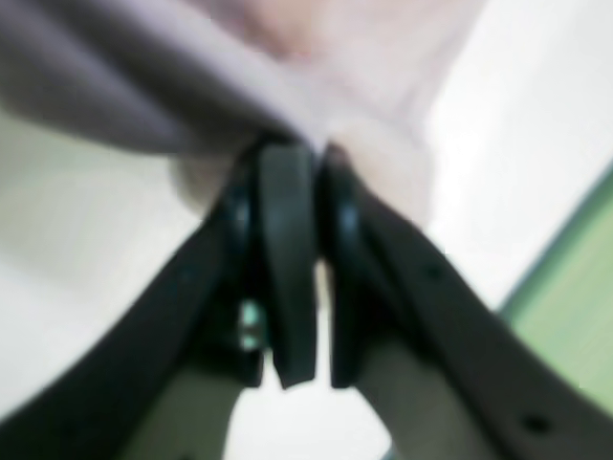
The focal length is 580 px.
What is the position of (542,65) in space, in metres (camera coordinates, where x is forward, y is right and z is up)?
(0.269, 0.111, 0.077)

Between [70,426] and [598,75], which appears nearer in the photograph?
[70,426]

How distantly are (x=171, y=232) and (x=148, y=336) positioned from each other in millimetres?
133

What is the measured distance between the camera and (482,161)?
26.9cm

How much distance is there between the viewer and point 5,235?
176mm

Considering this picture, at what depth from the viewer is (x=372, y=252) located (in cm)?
9.2

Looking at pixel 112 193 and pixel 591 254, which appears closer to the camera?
pixel 112 193

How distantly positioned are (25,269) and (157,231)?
0.04 m

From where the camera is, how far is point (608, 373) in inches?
15.30

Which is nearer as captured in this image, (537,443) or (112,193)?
(537,443)

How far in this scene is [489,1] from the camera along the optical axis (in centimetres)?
24.1

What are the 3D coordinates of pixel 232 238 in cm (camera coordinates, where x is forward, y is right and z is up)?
(9.4, -1.2, -0.1)

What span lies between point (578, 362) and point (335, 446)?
0.594ft

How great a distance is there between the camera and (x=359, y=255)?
93 mm

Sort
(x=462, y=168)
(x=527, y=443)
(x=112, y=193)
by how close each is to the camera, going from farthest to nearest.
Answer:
(x=462, y=168) > (x=112, y=193) > (x=527, y=443)

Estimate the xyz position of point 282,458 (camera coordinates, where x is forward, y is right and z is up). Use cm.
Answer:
(26.3, -1.1, -10.4)

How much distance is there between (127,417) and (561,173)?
291mm

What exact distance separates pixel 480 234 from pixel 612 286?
0.436 feet

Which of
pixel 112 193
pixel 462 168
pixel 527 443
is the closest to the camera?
pixel 527 443

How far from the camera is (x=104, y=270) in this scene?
0.634 feet

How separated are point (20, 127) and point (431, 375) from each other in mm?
148

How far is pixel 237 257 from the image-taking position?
0.09 m

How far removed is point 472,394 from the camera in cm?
6.1
